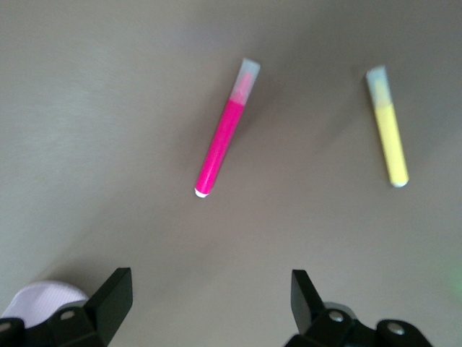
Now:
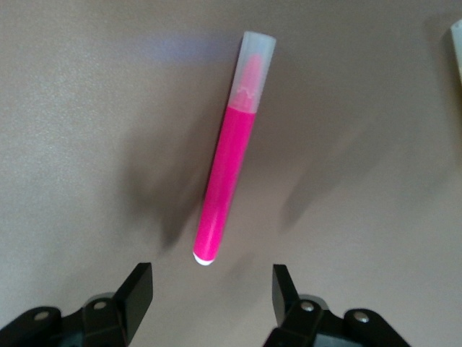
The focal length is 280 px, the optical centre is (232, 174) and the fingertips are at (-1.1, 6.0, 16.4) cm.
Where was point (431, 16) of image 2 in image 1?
[355, 64]
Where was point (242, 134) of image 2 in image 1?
[235, 115]
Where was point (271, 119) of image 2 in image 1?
[253, 110]
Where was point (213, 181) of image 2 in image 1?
[214, 143]
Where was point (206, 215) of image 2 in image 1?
[206, 164]
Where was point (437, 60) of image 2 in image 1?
[358, 91]
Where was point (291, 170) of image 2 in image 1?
[263, 145]
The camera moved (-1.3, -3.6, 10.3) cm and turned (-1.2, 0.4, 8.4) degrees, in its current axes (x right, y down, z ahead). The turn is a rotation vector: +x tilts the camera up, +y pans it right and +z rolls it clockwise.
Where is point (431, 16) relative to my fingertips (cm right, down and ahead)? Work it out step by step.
Match in image 1: (355, 64)
Lens distortion: small
Corrected for the turn = (355, 64) rotated by (1.2, -0.4, -8.4) degrees = (336, 41)
Disparity in x = 336 - 431 = -95 px
Pixels from centre = 336 - 232 = 104 px
Depth = (focal length * move right - pixels from centre * move ahead) / disparity = (280 * (-1.3) - 104 * 10.3) / (-95) = (-364 - 1071.2) / (-95) = -1435.2 / (-95) = 15.1 cm
Right of the camera = (x - centre x) * depth / focal length = (431 - 232) * 15.1 / 280 = 10.7 cm
Down from the camera = (y - centre y) * depth / focal length = (16 - 174) * 15.1 / 280 = -8.5 cm
From the fingertips = (right, down, depth) - fingertips = (10.7, -8.5, 15.1) - (-1.1, 6.0, 16.4) = (11.8, -14.5, -1.3) cm
Between the fingers? no
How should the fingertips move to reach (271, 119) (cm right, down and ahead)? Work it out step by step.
Match in image 1: (253, 110)
Lens distortion: small
Corrected for the turn = (253, 110) rotated by (1.2, -0.4, -8.4) degrees = (241, 102)
Disparity in x = 241 - 271 = -30 px
Pixels from centre = 241 - 232 = 9 px
Depth = (focal length * move right - pixels from centre * move ahead) / disparity = (280 * (-1.3) - 9 * 10.3) / (-30) = (-364 - 92.7) / (-30) = -456.7 / (-30) = 15.2 cm
Right of the camera = (x - centre x) * depth / focal length = (271 - 232) * 15.2 / 280 = 2.1 cm
Down from the camera = (y - centre y) * depth / focal length = (119 - 174) * 15.2 / 280 = -3.0 cm
From the fingertips = (right, down, depth) - fingertips = (2.1, -3.0, 15.2) - (-1.1, 6.0, 16.4) = (3.2, -9.0, -1.2) cm
Between the fingers? no
